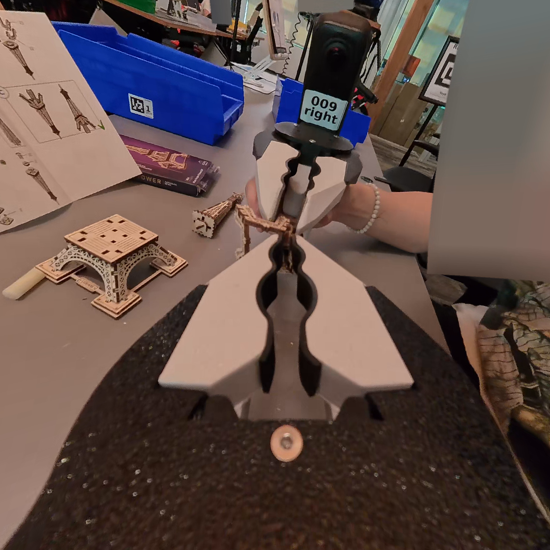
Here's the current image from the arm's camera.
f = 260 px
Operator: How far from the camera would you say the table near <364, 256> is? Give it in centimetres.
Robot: 36.7 cm
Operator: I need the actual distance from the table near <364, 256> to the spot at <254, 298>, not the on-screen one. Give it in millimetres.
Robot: 309 mm
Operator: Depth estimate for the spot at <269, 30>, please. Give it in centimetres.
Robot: 89.8 cm
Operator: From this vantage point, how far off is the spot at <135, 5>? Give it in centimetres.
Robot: 241.2 cm
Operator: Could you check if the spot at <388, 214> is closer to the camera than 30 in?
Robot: yes
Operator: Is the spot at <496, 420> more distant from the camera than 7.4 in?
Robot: yes
